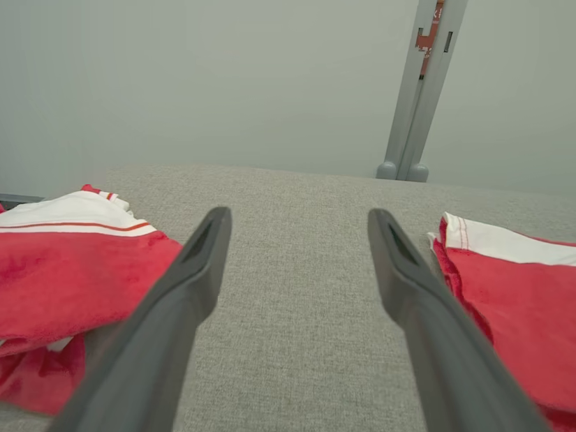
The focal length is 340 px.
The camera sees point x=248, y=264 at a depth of 25.9 cm.
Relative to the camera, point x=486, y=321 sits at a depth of 19.8 cm.
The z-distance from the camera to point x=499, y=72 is 60.4 cm.
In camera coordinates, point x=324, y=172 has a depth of 74.2 cm.
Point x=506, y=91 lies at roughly 62.2 cm from the camera.
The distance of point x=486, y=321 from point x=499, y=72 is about 58.5 cm.
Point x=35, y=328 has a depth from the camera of 14.5 cm.
